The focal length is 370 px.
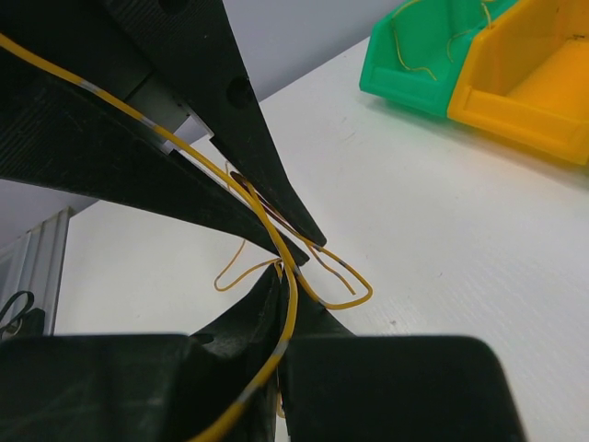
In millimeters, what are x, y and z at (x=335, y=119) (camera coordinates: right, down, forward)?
(47, -126, 438)

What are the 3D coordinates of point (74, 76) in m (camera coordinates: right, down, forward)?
(-0.045, -0.030, 0.073)

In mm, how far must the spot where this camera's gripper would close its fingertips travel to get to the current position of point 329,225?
195

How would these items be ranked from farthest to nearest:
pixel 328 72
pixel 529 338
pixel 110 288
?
1. pixel 328 72
2. pixel 110 288
3. pixel 529 338

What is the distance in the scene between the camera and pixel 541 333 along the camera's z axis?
0.732 feet

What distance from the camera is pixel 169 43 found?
77 millimetres

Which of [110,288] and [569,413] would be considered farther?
[110,288]

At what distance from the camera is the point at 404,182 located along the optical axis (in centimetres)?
33.9

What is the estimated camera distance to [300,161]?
41.3cm

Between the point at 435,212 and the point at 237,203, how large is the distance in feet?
0.760

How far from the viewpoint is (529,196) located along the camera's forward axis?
283 mm

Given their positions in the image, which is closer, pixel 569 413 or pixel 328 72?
pixel 569 413

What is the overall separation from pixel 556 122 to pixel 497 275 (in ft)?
0.403

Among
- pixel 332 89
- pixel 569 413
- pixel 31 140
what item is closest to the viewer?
pixel 31 140

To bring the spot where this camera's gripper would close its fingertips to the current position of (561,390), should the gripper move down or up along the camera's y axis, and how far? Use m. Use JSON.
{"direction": "down", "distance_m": 0.075}

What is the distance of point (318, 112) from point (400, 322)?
0.293m

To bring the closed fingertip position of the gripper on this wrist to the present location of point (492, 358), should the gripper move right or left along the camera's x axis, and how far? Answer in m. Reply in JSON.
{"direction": "right", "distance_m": 0.024}

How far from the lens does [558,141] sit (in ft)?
0.871

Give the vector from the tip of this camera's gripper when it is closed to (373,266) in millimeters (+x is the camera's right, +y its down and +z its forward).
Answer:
(68, 16, 148)

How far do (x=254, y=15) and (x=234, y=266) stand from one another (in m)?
0.337

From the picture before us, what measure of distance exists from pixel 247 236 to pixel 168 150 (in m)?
0.041

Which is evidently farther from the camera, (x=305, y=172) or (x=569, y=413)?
(x=305, y=172)

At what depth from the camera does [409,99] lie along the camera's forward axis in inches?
14.06

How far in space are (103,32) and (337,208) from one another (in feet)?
0.944

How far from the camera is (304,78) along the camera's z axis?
0.525m

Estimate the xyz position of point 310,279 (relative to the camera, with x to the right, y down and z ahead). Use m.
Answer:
(0.012, 0.048, 0.312)

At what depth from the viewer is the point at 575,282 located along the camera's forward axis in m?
0.234
